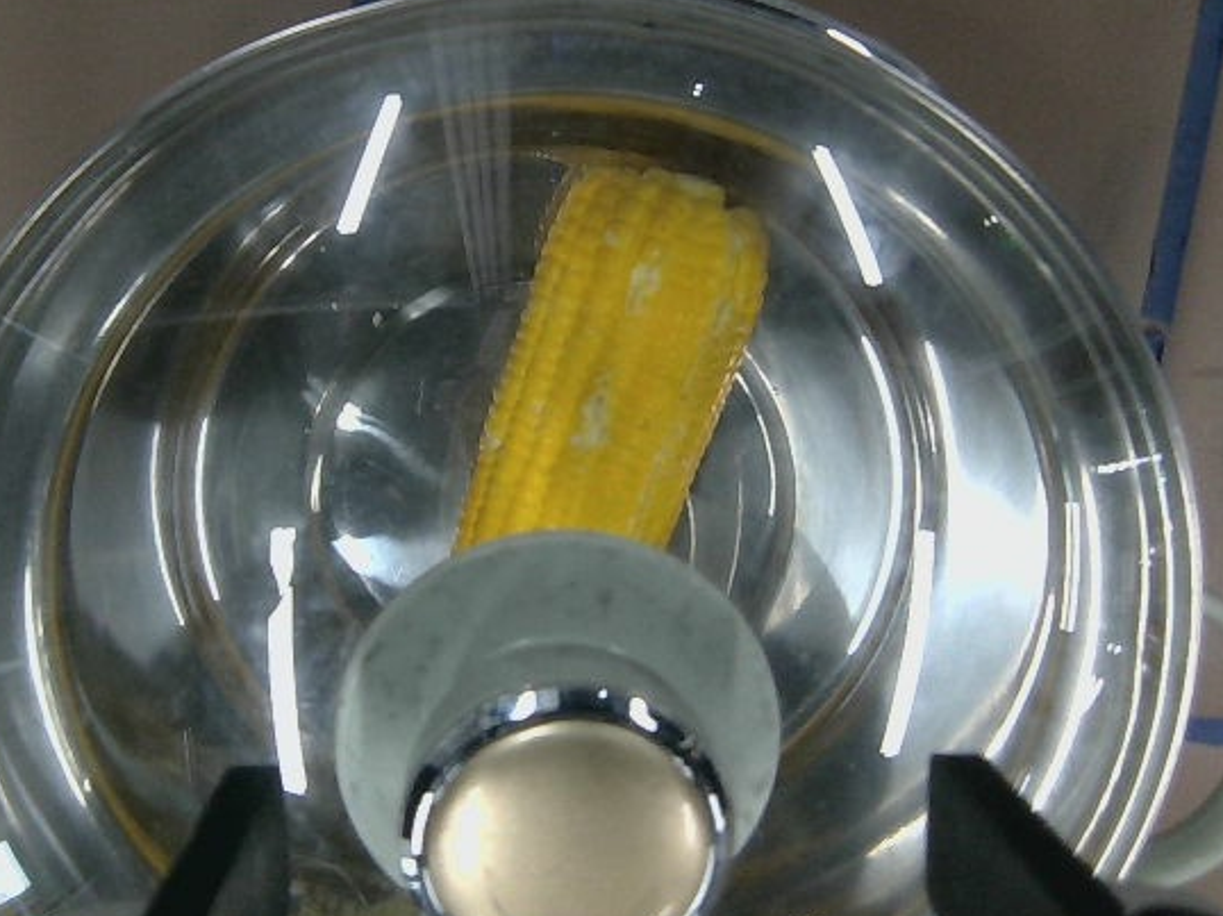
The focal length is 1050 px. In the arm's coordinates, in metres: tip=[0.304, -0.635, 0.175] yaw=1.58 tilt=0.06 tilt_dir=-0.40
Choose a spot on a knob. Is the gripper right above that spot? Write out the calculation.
Knob: at (562, 823)
Spot straight below the gripper: (600, 787)
Error right in the image ≈ -0.006 m
Error up in the image ≈ 0.006 m (measured in the arm's xy plane; from this camera angle, the point appears below the landing spot)
Image right, in the arm's axes = (cos(yaw), sin(yaw)) = (cos(1.58), sin(1.58)) = (-0.009, 1.000)
Image up, in the arm's axes = (-sin(yaw), cos(yaw)) = (-1.000, -0.009)
Move = error right * image right + error up * image up = -0.006 * (-0.009, 1.000) + 0.006 * (-1.000, -0.009) = (-0.006, -0.006) m
Goal = tip + move = (0.304, -0.635) + (-0.006, -0.006) = (0.298, -0.641) m
Length of the move = sqrt((-0.006)^2 + (-0.006)^2) = 0.008 m
Lined up (within 0.02 m)? 0.008 < 0.02, so yes
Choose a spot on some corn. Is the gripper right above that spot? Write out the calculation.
Corn: at (617, 378)
Spot straight below the gripper: (600, 787)
Error right in the image ≈ 0.007 m
Error up in the image ≈ 0.053 m
Image right, in the arm's axes = (cos(yaw), sin(yaw)) = (cos(1.58), sin(1.58)) = (-0.009, 1.000)
Image up, in the arm's axes = (-sin(yaw), cos(yaw)) = (-1.000, -0.009)
Move = error right * image right + error up * image up = 0.007 * (-0.009, 1.000) + 0.053 * (-1.000, -0.009) = (-0.053, 0.007) m
Goal = tip + move = (0.304, -0.635) + (-0.053, 0.007) = (0.251, -0.628) m
Length of the move = sqrt((-0.053)^2 + 0.007^2) = 0.053 m
Lined up (within 0.02 m)? 0.053 >= 0.02, so no
